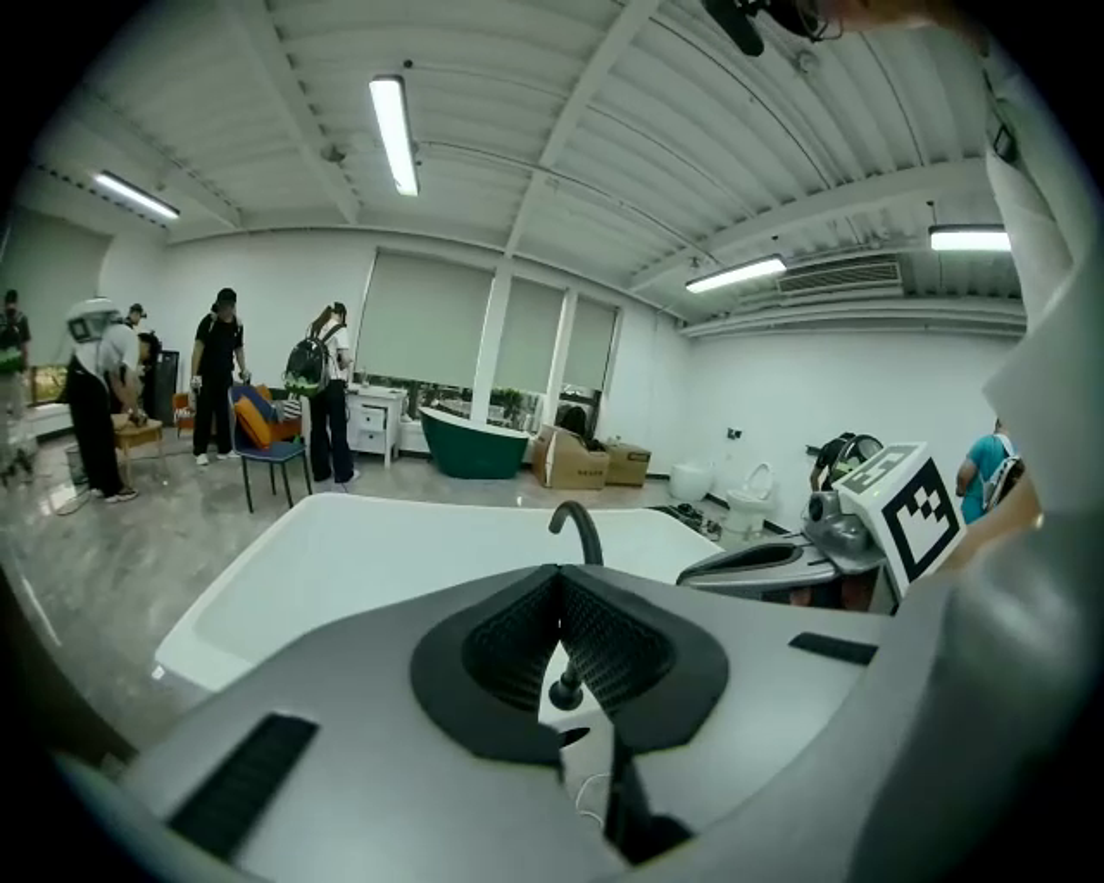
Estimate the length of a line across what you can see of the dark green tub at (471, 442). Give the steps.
Actual size ≈ 105.4 cm
Edge pixels: (424, 437), (521, 463)
Apparent size = √((521 − 424)² + (463 − 437)²) = 100 px
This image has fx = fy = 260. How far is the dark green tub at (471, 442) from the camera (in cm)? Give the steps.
Depth = focal length × actual size ÷ apparent size = 260 × 105.4 ÷ 100 = 274.0 cm
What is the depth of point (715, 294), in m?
2.863
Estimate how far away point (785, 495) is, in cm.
238.4
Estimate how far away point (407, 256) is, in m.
2.502
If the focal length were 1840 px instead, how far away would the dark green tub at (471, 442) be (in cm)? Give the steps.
Depth = focal length × actual size ÷ apparent size = 1840 × 105.4 ÷ 100 = 1939.4 cm
